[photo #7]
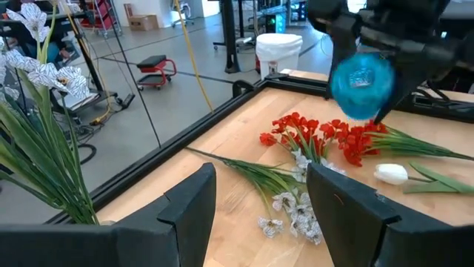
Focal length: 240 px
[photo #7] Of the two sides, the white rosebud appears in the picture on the right.
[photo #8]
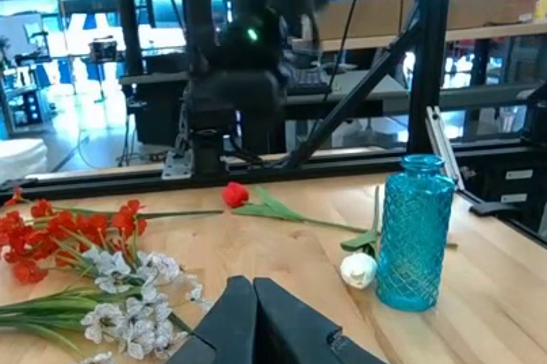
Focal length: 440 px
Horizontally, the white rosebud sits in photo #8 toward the right.
